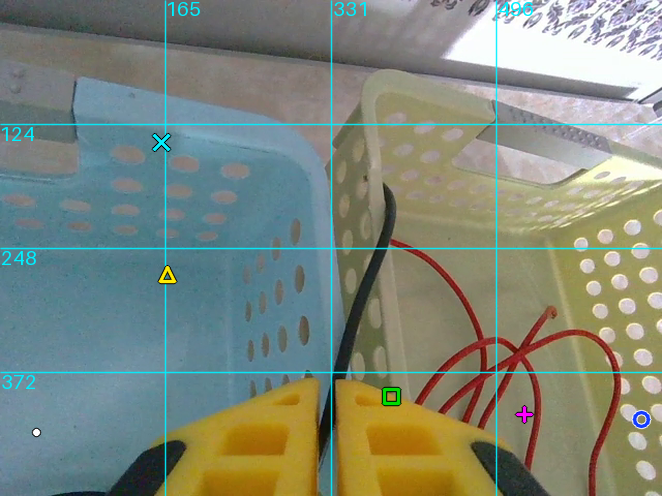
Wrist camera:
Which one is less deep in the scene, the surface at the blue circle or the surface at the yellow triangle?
the surface at the yellow triangle

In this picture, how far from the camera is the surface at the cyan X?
approx. 109mm

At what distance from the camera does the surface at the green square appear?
approx. 81mm

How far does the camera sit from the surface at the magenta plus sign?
approx. 226mm

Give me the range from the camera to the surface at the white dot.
approx. 134mm

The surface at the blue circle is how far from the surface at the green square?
approx. 239mm

